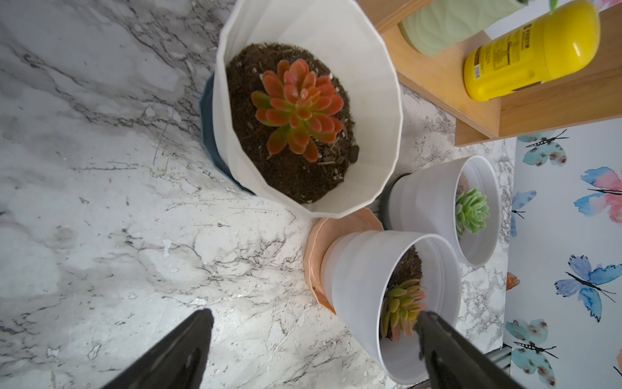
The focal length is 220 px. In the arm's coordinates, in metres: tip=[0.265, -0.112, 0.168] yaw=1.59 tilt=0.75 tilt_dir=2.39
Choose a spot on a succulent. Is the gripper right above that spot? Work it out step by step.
Succulent: pixel (301, 101)
Going straight down, the gripper lands at: (231, 256)
Error right in the picture ≈ 0.017 m
Error up in the picture ≈ 0.112 m
Picture right, in the arm's axes = (cos(yaw), sin(yaw)) = (cos(1.59), sin(1.59)) = (-0.019, 1.000)
Picture up, in the arm's axes = (-sin(yaw), cos(yaw)) = (-1.000, -0.019)
Move = error right × picture right + error up × picture up = 0.017 × (-0.019, 1.000) + 0.112 × (-1.000, -0.019) = (-0.112, 0.015) m
New position = tip + move = (0.265, -0.112) + (-0.112, 0.015) = (0.153, -0.097) m
Length of the move = √((-0.112)² + 0.015²) = 0.113 m
Lined up (within 0.02 m)? 0.113 ≥ 0.02, so no
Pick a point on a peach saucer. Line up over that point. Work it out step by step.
Peach saucer: pixel (359, 222)
Going straight down, the gripper lands at: (231, 256)
Error right in the picture ≈ 0.171 m
Error up in the picture ≈ 0.028 m
Picture right, in the arm's axes = (cos(yaw), sin(yaw)) = (cos(1.59), sin(1.59)) = (-0.019, 1.000)
Picture up, in the arm's axes = (-sin(yaw), cos(yaw)) = (-1.000, -0.019)
Move = error right × picture right + error up × picture up = 0.171 × (-0.019, 1.000) + 0.028 × (-1.000, -0.019) = (-0.031, 0.170) m
New position = tip + move = (0.265, -0.112) + (-0.031, 0.170) = (0.234, 0.058) m
Length of the move = √((-0.031)² + 0.170²) = 0.173 m
Lined up to begin with (within 0.02 m)? 0.173 ≥ 0.02, so no
